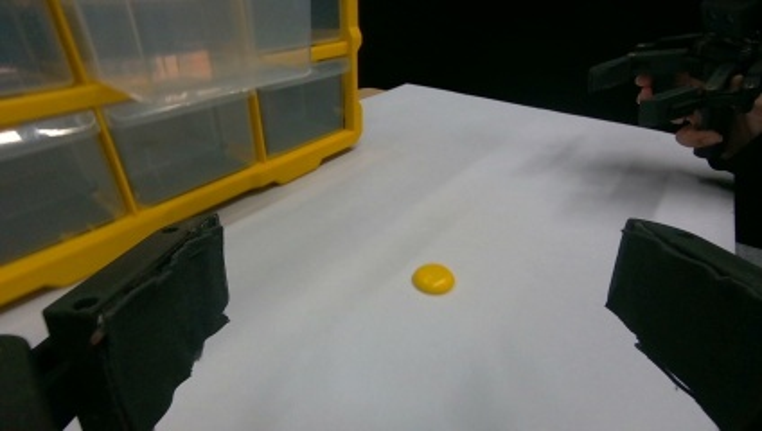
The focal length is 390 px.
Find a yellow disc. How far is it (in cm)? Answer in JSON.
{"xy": [432, 277], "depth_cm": 26.9}
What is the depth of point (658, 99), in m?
0.303
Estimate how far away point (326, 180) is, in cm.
39.7
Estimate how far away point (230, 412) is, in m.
0.190
